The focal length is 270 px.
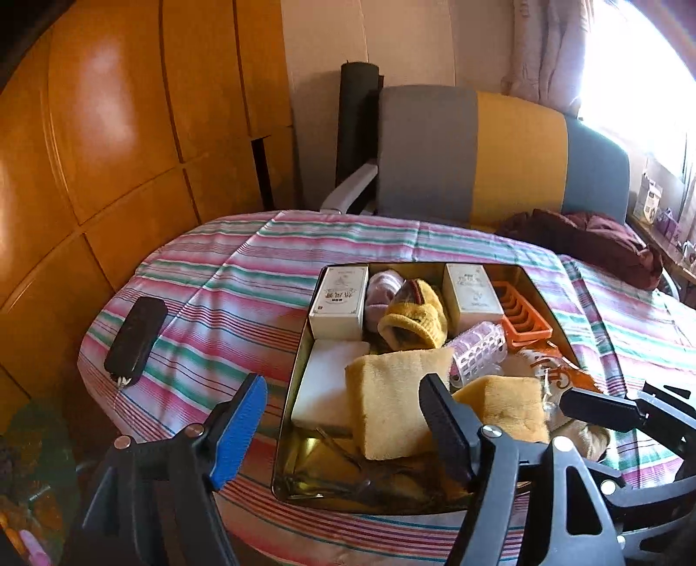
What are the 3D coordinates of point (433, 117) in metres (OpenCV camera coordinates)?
(0.327, -0.666, 0.748)

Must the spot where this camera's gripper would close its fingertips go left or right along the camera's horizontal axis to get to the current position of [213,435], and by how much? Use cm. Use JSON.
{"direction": "left", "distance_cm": 3.9}

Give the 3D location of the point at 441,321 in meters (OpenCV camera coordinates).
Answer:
(0.094, 0.017, 0.239)

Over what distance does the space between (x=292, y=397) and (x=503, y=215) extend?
0.950 metres

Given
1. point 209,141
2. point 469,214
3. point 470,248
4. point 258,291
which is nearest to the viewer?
point 258,291

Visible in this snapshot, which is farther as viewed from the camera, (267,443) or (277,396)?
(277,396)

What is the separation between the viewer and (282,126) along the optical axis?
2.913 feet

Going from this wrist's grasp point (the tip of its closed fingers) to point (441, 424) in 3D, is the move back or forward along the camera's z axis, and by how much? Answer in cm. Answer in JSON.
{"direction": "back", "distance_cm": 4.7}

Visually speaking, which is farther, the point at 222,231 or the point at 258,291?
the point at 222,231

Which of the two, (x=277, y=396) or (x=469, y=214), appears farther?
(x=469, y=214)

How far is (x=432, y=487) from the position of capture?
164mm

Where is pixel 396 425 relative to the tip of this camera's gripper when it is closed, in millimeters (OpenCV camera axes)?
(35, 42, 24)

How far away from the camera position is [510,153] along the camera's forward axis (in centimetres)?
68.7

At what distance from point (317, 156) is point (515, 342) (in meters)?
1.114

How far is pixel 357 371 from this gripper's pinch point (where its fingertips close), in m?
0.048

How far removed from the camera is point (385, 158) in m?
0.904

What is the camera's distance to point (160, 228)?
61.7cm

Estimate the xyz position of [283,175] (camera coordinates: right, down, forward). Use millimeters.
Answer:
(-243, -534, 1004)

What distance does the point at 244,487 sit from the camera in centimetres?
17.9

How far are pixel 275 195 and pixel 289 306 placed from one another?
2.680ft

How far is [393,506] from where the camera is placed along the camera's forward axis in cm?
15.9

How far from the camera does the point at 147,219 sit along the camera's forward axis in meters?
0.569

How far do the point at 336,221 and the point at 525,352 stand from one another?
1.454ft

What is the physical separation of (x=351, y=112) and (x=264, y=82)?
0.361m

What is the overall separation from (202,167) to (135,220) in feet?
0.905

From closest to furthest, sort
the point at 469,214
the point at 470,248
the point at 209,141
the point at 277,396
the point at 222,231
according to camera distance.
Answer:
1. the point at 277,396
2. the point at 470,248
3. the point at 222,231
4. the point at 209,141
5. the point at 469,214

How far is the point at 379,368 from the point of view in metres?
0.174
